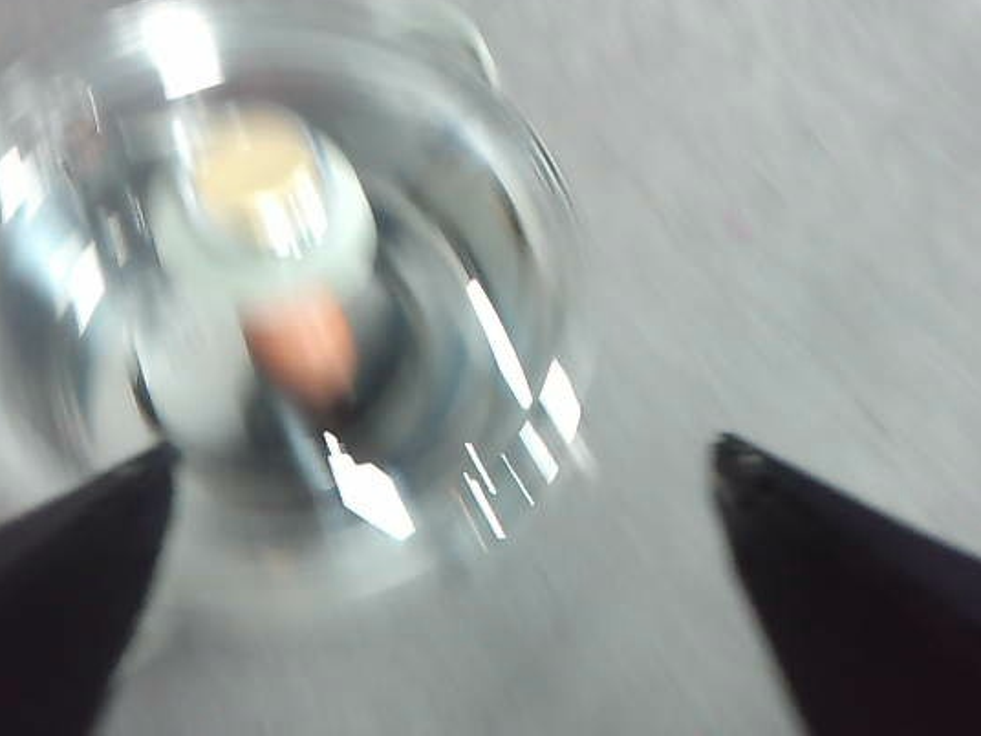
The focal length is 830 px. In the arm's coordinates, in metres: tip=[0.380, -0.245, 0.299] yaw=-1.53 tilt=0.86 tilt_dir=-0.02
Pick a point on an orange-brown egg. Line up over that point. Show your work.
Orange-brown egg: at (302, 350)
Where the gripper would land: (406, 654)
Gap right in the image ≈ -0.047 m
Gap up in the image ≈ 0.114 m
Image right, in the arm's axes = (cos(yaw), sin(yaw)) = (cos(-1.53), sin(-1.53)) = (0.041, -0.999)
Image up, in the arm's axes = (-sin(yaw), cos(yaw)) = (0.999, 0.041)
Move = gap right * image right + gap up * image up = -0.047 * (0.041, -0.999) + 0.114 * (0.999, 0.041) = (0.112, 0.052) m
Goal = tip + move = (0.380, -0.245) + (0.112, 0.052) = (0.492, -0.193) m
Distance to move = sqrt(0.112^2 + 0.052^2) = 0.123 m
Already lined up (within 0.02 m)? 0.123 >= 0.02, so no
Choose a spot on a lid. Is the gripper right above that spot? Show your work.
Lid: at (449, 224)
Where the gripper would land: (406, 654)
Gap right in the image ≈ 0.016 m
Gap up in the image ≈ 0.176 m
Image right, in the arm's axes = (cos(yaw), sin(yaw)) = (cos(-1.53), sin(-1.53)) = (0.041, -0.999)
Image up, in the arm's axes = (-sin(yaw), cos(yaw)) = (0.999, 0.041)
Move = gap right * image right + gap up * image up = 0.016 * (0.041, -0.999) + 0.176 * (0.999, 0.041) = (0.176, -0.009) m
Goal = tip + move = (0.380, -0.245) + (0.176, -0.009) = (0.556, -0.254) m
Distance to move = sqrt(0.176^2 + (-0.009)^2) = 0.176 m
Lined up (within 0.02 m)? 0.176 >= 0.02, so no
